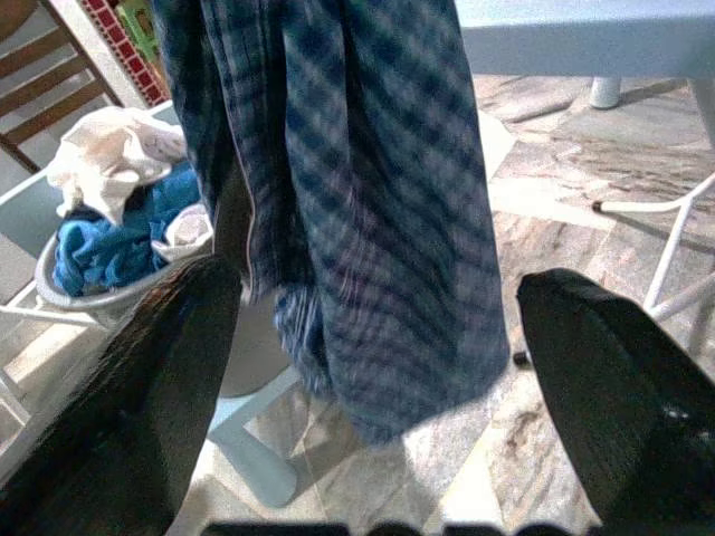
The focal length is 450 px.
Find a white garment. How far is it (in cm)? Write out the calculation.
Location: (117, 150)
Edges: (73, 125), (135, 186)
Size in pixels = sqrt((135 - 73)**2 + (186 - 125)**2) = 87 px
Physical size ~ 10.6 cm
Distance = focal length * physical size / size in pixels = 450 * 10.6 / 87 = 54.8 cm
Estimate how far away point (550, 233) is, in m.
1.090
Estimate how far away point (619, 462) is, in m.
0.068
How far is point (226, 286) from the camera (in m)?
0.093
